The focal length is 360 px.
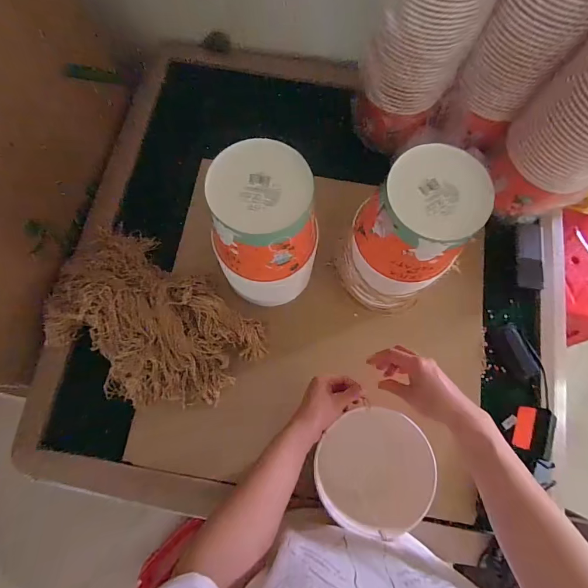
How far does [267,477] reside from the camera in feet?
1.436

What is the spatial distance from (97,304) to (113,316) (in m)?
0.036

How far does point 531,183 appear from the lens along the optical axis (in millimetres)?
629

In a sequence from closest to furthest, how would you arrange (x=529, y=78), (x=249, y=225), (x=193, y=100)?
(x=249, y=225) → (x=529, y=78) → (x=193, y=100)

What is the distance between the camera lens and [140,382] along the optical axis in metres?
0.605

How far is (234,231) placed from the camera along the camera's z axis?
1.375 feet

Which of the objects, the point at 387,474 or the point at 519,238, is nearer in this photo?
the point at 387,474

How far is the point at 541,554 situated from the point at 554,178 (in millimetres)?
539

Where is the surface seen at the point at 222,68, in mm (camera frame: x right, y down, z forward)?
(-153, -487, 774)

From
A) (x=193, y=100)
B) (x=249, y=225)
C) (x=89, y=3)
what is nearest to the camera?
(x=249, y=225)

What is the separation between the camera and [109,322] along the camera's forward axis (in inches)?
23.06

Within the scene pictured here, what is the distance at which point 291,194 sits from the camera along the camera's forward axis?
0.434 meters

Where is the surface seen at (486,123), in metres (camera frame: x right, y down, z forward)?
(0.340, -0.301, 0.634)

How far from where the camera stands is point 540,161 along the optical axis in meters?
0.600

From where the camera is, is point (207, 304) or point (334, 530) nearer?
point (334, 530)

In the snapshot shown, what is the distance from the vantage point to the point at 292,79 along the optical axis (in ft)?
2.628

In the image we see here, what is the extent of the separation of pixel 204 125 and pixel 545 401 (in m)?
0.870

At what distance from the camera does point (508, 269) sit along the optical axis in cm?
67.8

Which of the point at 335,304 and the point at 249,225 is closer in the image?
the point at 249,225

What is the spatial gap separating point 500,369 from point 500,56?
52.3 centimetres

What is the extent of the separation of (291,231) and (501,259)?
0.469 meters

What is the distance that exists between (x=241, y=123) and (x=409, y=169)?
1.766ft

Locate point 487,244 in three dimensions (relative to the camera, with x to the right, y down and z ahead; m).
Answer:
(0.376, -0.097, 0.697)
